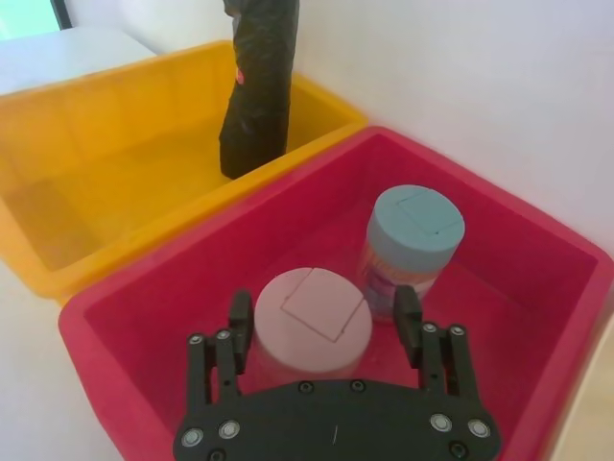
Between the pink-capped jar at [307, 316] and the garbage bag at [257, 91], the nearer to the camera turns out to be the pink-capped jar.
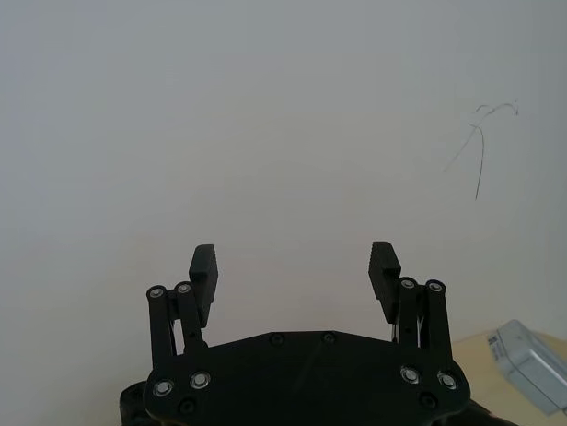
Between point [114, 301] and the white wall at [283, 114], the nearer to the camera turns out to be point [114, 301].
